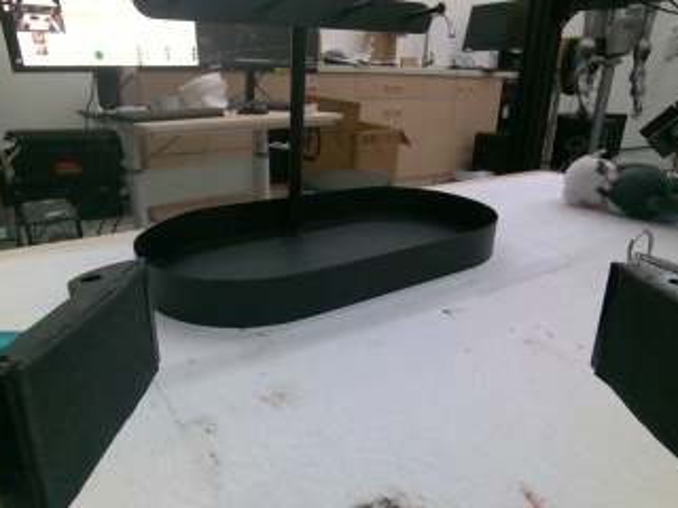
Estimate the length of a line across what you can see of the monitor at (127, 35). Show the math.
Actual size ≈ 58.2 cm
Endpoints: (5, 35), (195, 35)
Size in the image = 195 - 5 = 190 px
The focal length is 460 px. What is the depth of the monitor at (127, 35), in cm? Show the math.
Depth = focal length · actual size / size in the image = 460 · 58.2 / 190 = 140.9 cm
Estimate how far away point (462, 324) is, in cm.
27.1
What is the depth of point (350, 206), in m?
0.456
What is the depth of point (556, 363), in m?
0.235
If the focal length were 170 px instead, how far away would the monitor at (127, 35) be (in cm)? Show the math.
Depth = focal length · actual size / size in the image = 170 · 58.2 / 190 = 52.1 cm
